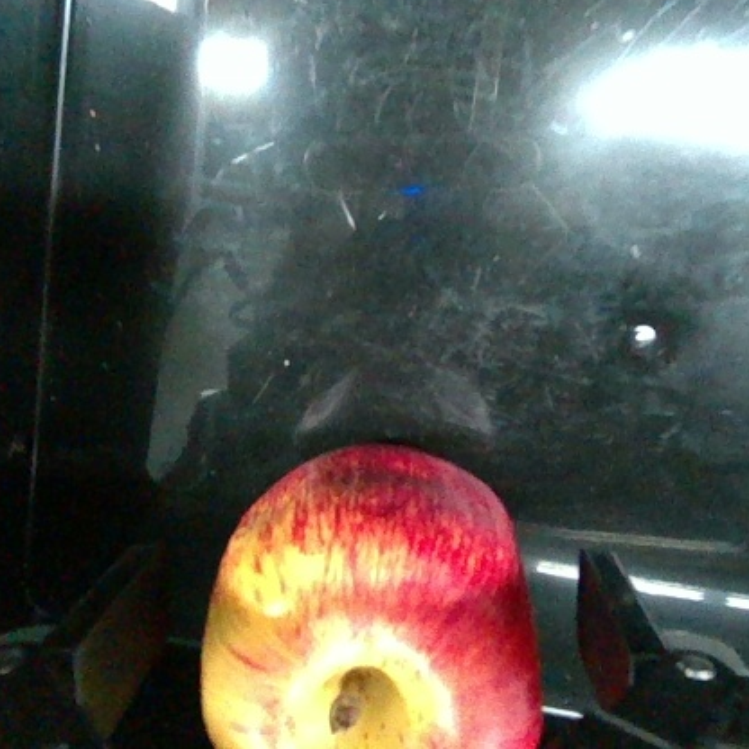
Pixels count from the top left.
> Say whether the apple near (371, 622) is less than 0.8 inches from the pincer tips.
No
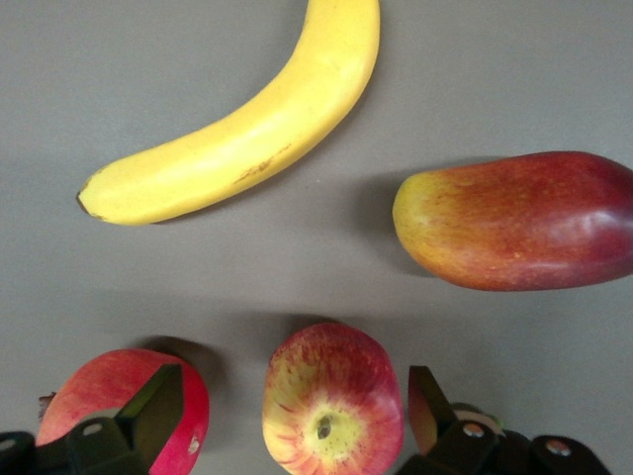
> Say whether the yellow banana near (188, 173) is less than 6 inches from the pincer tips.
Yes
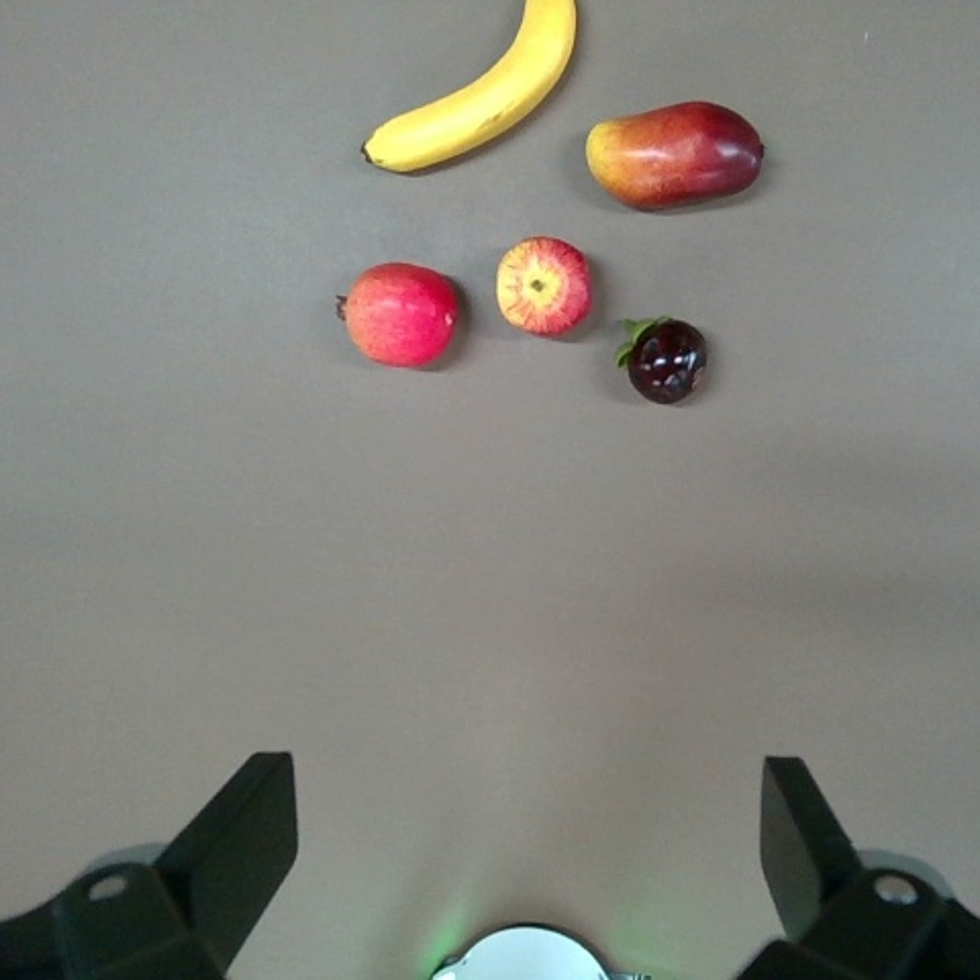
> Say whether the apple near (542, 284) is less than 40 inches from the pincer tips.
Yes
